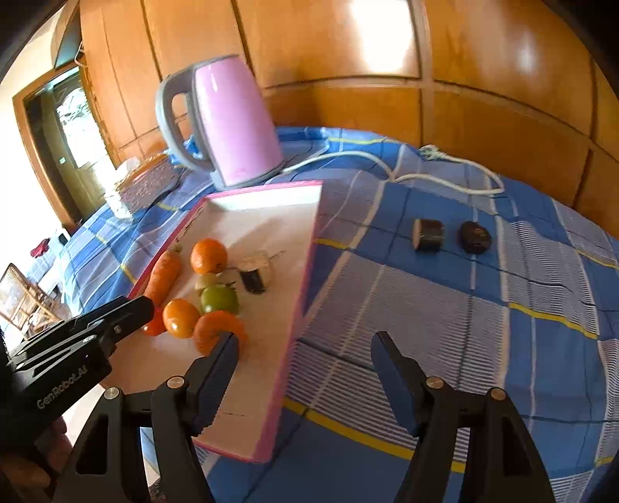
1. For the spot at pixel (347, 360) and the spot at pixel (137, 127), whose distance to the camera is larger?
spot at pixel (137, 127)
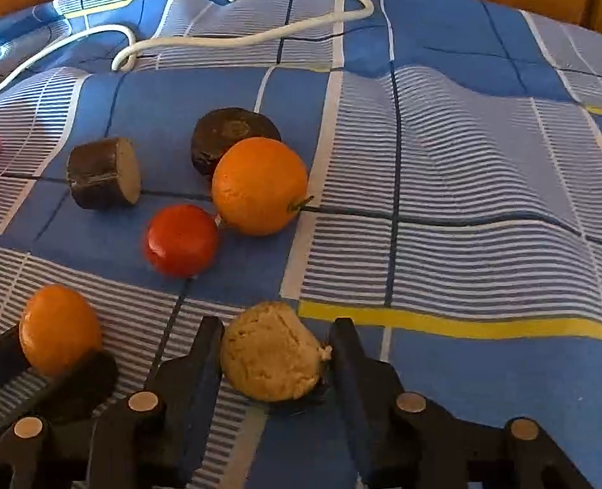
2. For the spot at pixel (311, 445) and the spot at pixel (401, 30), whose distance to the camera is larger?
spot at pixel (401, 30)
